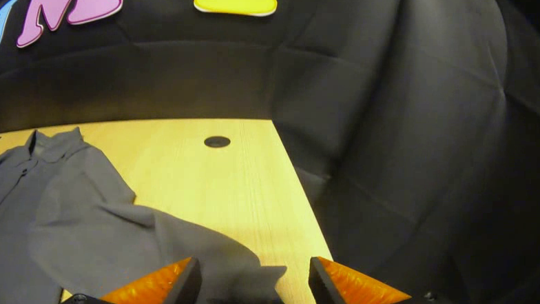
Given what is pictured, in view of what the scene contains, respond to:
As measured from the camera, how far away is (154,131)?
1.449 feet

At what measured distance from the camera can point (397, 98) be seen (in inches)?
15.44

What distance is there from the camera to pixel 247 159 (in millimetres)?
369

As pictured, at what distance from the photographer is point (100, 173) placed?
0.28 metres

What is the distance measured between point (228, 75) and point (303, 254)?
434mm

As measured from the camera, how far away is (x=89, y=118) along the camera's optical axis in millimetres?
452

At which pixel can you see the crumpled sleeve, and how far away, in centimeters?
[222, 286], 15.7 centimeters

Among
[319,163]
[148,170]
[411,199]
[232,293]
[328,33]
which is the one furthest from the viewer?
[319,163]

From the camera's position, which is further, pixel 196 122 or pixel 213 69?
pixel 196 122

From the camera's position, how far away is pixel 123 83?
41.5 cm

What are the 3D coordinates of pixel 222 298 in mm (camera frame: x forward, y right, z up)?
(145, -37, -140)

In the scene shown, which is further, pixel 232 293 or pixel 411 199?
pixel 411 199

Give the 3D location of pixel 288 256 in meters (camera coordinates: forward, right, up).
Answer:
(0.201, 0.021, -0.119)

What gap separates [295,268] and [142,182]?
247mm

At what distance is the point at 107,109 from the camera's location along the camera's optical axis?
450 mm

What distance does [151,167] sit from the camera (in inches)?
12.63

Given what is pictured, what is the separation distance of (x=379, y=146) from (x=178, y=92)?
471 millimetres

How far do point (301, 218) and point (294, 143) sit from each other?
1.136 ft
